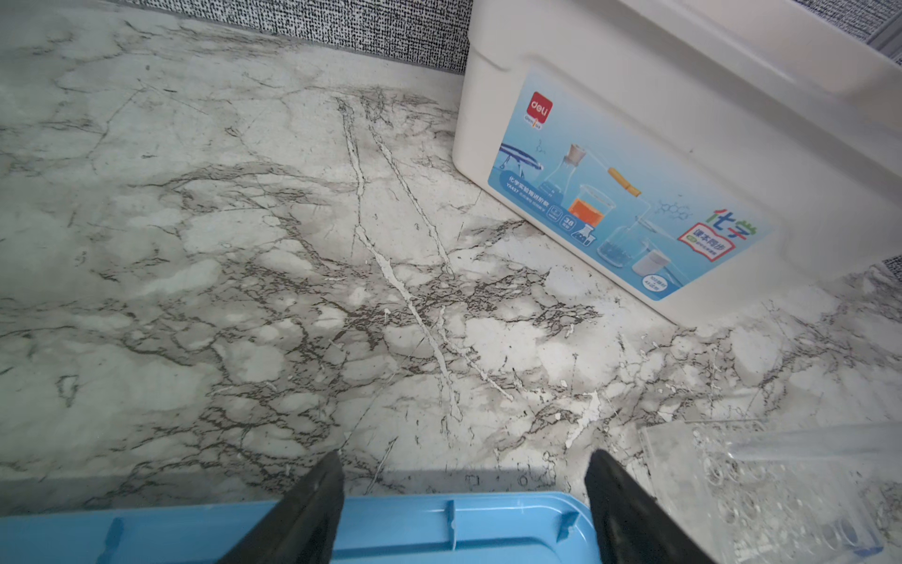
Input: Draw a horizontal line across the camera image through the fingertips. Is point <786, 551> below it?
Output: Yes.
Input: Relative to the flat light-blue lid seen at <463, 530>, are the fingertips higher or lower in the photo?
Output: Higher.
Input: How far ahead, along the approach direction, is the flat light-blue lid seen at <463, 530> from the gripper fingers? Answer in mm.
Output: 37 mm.
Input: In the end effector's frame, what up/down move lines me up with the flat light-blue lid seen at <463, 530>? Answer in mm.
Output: Down: 97 mm.
